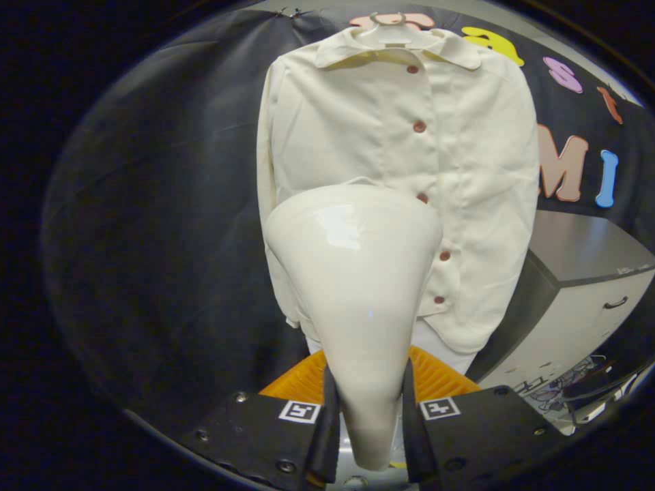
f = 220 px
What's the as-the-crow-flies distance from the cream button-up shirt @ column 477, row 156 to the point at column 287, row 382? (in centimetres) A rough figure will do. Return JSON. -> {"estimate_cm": 29}
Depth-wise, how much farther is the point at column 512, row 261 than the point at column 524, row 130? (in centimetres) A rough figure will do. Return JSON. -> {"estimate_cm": 7}
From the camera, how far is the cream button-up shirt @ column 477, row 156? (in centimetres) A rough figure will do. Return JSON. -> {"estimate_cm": 19}
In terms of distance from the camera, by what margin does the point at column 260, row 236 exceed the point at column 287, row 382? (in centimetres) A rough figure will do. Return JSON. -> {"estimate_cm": 41}
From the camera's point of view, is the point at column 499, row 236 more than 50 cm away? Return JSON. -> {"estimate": false}
